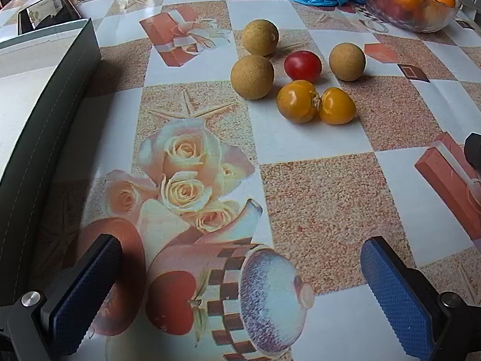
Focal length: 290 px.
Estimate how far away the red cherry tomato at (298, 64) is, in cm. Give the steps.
Real size ≈ 2.3 cm
Endpoints: (284, 62), (321, 68)
Size in pixels = √((321 - 284)² + (68 - 62)²) = 37 px
Distance from the camera = focal length × real size / size in pixels = 290 × 2.3 / 37 = 18.0 cm
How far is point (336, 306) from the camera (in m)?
0.10
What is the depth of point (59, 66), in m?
0.13
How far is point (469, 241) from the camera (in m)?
0.11
